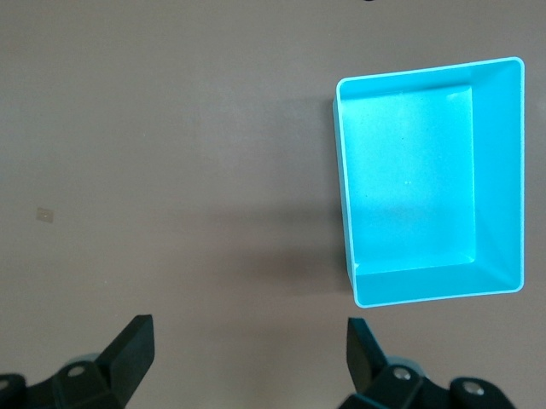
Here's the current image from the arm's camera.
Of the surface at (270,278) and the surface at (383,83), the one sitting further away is the surface at (270,278).
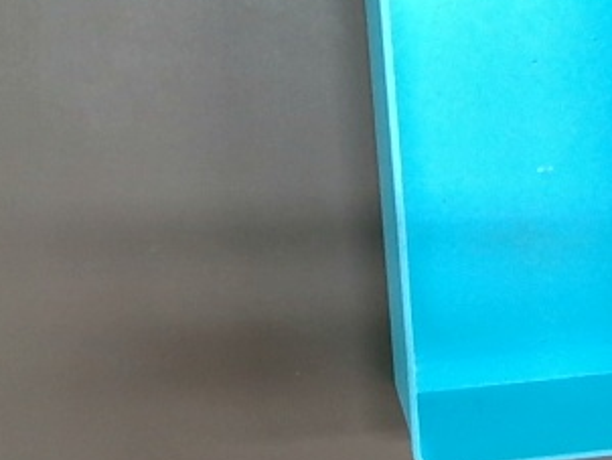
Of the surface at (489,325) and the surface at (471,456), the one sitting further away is the surface at (489,325).
